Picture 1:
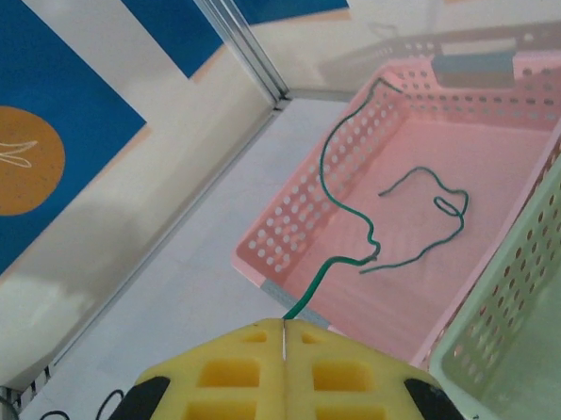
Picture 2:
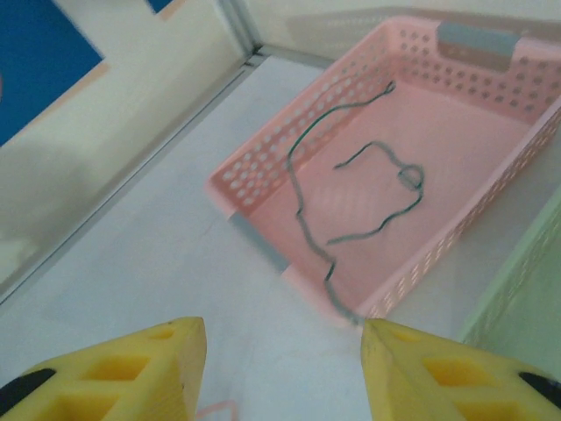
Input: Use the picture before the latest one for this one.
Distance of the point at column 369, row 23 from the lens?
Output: Its depth is about 46 cm.
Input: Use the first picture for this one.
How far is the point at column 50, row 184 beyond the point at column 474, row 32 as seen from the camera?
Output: The point at column 50, row 184 is 20 cm farther back.
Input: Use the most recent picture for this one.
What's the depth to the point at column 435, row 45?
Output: Somewhere near 36 cm.
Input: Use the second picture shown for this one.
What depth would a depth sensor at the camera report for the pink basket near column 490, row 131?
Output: It's 35 cm away.
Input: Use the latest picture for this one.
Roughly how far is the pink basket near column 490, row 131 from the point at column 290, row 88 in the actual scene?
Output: Roughly 29 cm.
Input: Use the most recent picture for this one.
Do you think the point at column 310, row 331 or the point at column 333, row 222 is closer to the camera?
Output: the point at column 310, row 331
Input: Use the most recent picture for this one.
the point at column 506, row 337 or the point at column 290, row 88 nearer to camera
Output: The point at column 506, row 337 is in front.
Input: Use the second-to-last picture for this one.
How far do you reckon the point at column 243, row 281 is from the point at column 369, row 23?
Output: Around 36 cm.
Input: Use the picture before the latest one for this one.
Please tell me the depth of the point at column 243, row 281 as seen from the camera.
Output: It's roughly 46 cm from the lens.
